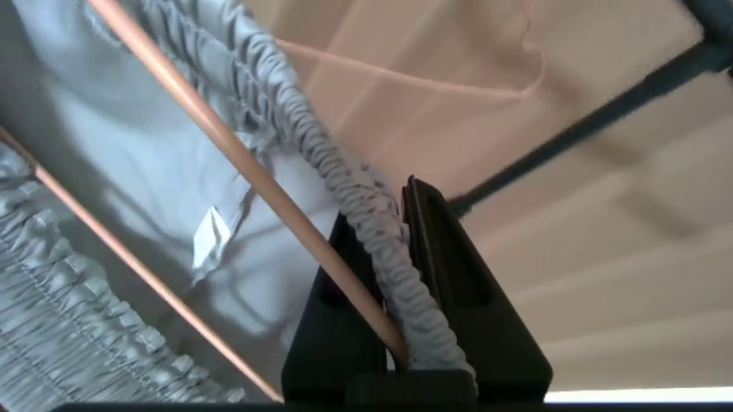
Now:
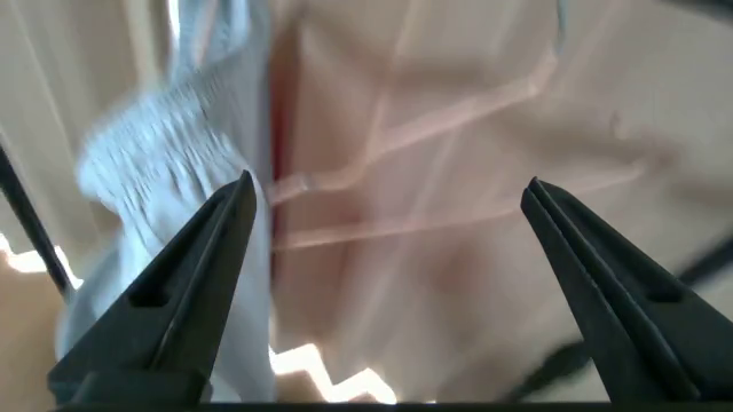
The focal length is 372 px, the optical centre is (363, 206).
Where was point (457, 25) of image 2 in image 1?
out of view
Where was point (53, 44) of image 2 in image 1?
out of view
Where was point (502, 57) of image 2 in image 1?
out of view
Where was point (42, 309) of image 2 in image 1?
out of view
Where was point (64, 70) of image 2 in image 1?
out of view
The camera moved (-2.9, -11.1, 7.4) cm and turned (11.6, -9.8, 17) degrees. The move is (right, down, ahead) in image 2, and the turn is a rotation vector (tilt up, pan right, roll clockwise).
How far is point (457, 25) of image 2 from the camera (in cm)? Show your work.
Same point in image 1: out of view, so can't triangulate
Depth ~ 39.3 cm
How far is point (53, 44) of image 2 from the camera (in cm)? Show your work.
Same point in image 1: out of view, so can't triangulate
Depth ~ 54.9 cm
